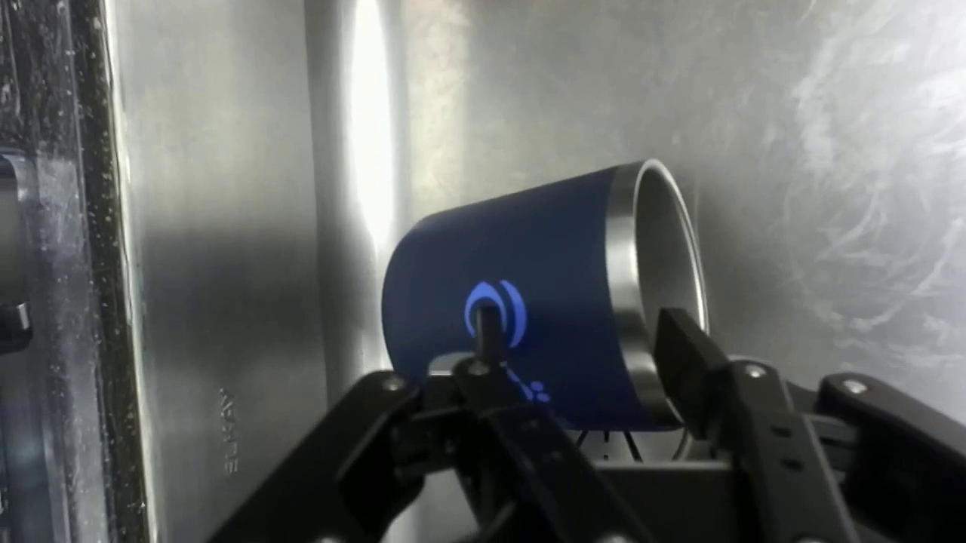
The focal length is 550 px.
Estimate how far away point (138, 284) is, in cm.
22.5
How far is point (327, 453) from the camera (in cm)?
9.5
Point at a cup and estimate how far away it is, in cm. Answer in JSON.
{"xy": [571, 251], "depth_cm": 15.4}
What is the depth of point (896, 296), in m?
0.168
